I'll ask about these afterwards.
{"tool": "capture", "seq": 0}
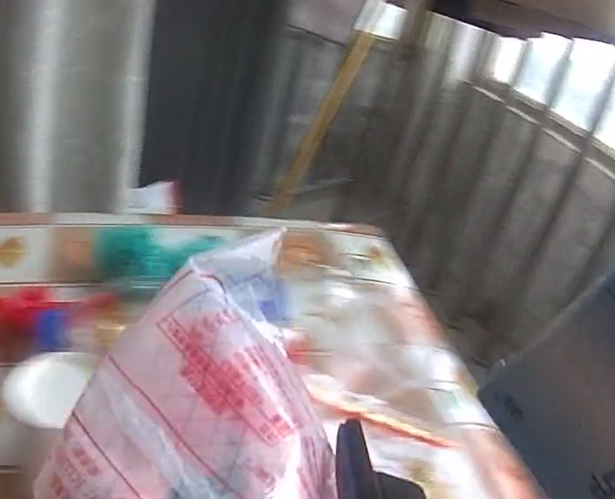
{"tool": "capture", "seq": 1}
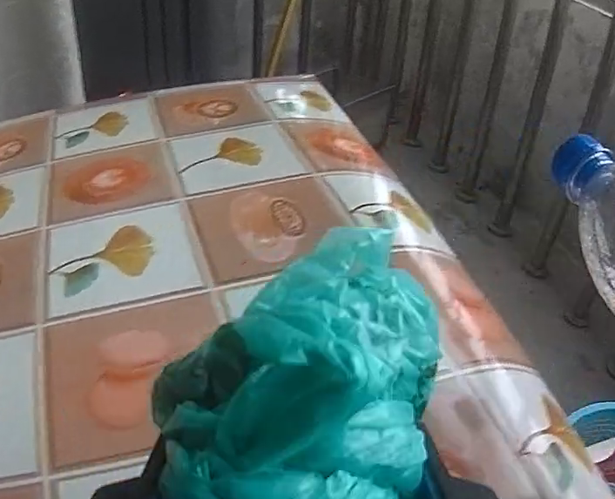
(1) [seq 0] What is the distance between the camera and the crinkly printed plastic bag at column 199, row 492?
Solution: 6.1 cm
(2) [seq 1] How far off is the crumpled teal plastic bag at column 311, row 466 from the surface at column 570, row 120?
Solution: 107.8 cm
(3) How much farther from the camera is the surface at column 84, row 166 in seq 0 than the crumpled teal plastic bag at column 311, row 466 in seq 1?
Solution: 77.2 cm
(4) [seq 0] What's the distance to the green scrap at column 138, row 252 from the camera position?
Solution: 41.6 cm
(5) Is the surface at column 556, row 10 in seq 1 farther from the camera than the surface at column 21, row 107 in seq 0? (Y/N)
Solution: Y
